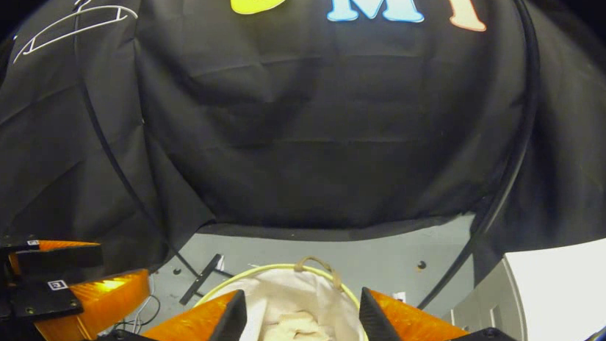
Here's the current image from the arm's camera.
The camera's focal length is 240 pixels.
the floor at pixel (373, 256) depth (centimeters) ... 95.1
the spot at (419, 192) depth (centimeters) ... 96.4
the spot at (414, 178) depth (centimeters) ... 91.2
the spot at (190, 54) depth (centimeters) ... 73.4
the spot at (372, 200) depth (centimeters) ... 99.8
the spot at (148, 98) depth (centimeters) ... 83.1
